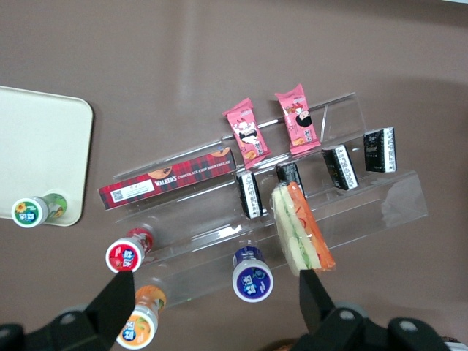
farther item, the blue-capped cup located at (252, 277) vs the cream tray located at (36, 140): the cream tray
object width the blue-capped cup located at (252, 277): 5.4 centimetres
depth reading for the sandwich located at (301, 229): 39.6 centimetres
